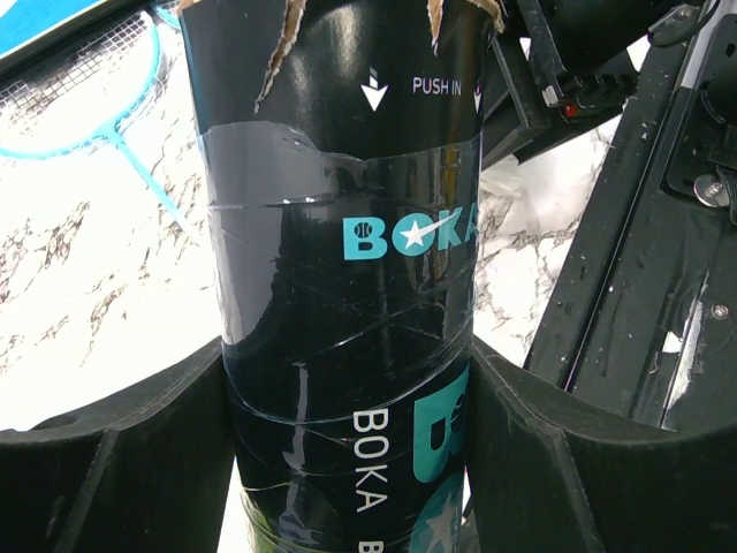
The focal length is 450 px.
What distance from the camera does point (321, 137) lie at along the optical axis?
2.95 inches

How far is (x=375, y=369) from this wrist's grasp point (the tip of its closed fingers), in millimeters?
61

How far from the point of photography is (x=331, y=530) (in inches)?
3.89

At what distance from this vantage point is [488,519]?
0.101m

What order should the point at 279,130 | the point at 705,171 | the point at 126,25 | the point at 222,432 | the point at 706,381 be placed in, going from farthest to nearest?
1. the point at 126,25
2. the point at 705,171
3. the point at 706,381
4. the point at 222,432
5. the point at 279,130

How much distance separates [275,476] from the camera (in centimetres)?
9.9

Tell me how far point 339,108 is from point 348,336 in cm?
4.1

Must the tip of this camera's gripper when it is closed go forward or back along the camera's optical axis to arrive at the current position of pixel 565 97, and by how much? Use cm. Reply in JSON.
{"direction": "forward", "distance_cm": 7.7}

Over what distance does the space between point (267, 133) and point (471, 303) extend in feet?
0.188

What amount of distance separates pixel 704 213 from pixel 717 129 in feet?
0.247

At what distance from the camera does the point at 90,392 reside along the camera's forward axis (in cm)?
33.0

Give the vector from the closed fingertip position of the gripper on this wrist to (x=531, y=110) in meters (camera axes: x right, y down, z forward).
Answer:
(0.090, -0.109, 0.085)

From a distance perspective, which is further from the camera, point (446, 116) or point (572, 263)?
point (572, 263)

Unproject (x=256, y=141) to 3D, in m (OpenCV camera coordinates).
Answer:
(-0.020, -0.024, 0.078)

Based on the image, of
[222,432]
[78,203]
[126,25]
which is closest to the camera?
[222,432]

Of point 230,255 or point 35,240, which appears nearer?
point 230,255

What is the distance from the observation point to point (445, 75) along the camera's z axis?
0.255 feet

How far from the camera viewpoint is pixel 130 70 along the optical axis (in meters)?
0.425

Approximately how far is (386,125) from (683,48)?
0.471 m

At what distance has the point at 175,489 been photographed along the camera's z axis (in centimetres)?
8.7

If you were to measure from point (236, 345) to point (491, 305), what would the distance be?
26.7 centimetres

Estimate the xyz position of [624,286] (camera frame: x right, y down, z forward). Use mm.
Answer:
(191, 3, 338)

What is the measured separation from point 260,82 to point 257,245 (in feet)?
0.093

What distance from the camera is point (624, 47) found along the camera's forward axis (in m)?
0.229

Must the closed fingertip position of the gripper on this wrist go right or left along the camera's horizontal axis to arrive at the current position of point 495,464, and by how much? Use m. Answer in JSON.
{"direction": "right", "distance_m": 0.033}

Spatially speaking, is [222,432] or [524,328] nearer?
[222,432]

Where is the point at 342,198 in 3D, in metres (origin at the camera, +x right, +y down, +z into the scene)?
(-0.005, -0.014, 0.078)
